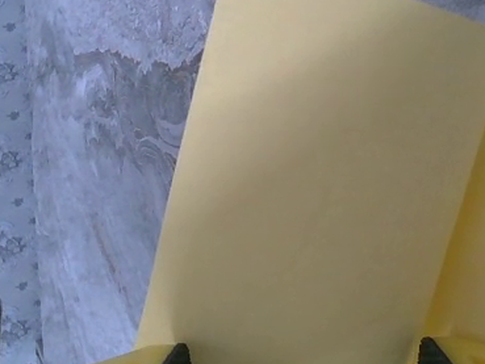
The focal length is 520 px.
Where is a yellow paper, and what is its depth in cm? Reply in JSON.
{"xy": [343, 95], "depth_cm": 8.1}
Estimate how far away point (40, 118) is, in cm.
54.7
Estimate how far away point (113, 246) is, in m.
0.318
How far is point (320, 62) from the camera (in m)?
0.080
